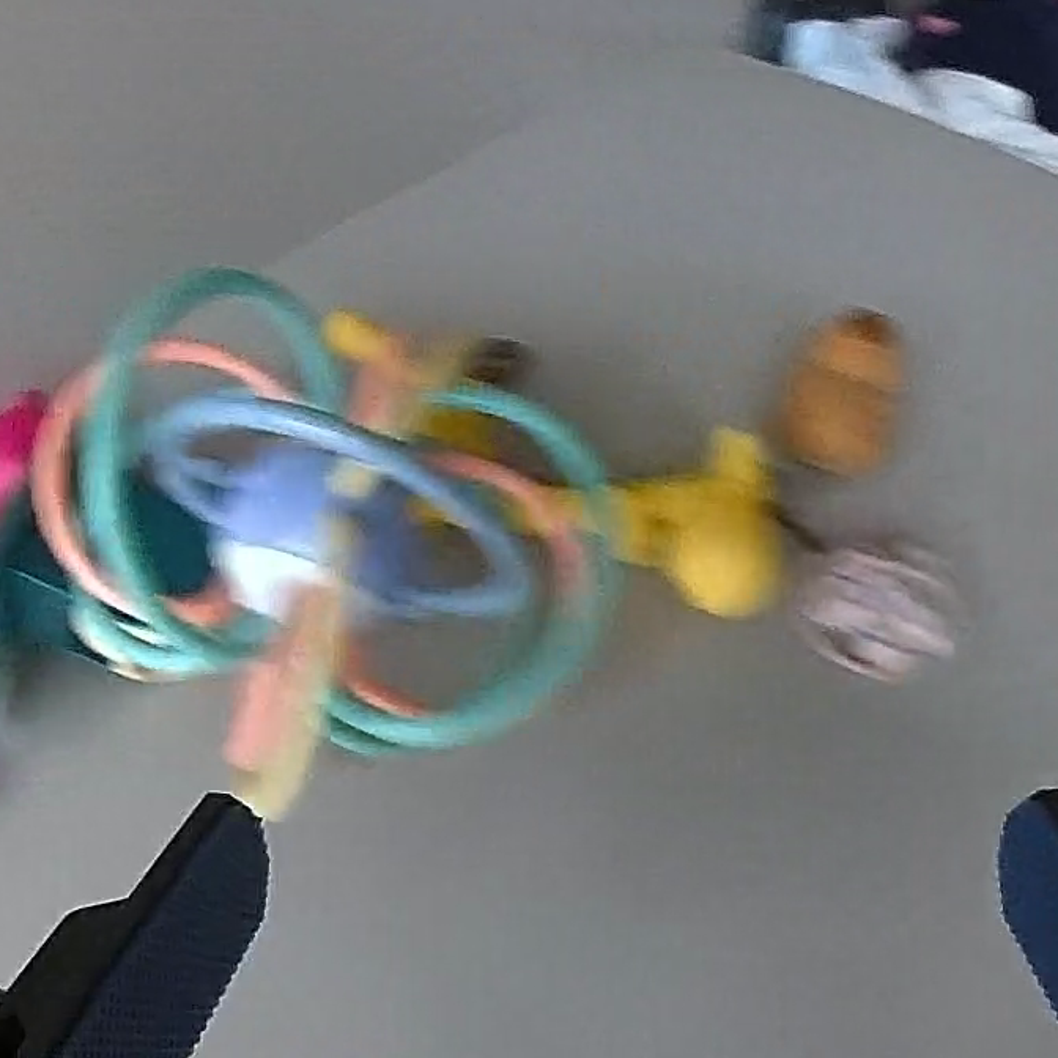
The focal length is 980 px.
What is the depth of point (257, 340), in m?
0.30
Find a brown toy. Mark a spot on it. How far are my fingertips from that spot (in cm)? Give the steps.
Where the fingertips would meet: pixel (634, 829), depth ≈ 13.1 cm
Brown toy: pixel (847, 375), depth ≈ 25.4 cm
Forward = object depth − fingertip depth = 25.4 − 13.1 = 12.3 cm
Right of the fingertips ≈ 5.7 cm
Down from the fingertips ≈ -8.8 cm
Total distance = √(forward² + right² + down²) = √(12.3² + 5.7² + (-8.8)²) = 16.2 cm
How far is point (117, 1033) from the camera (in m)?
0.07
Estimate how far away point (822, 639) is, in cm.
24.2
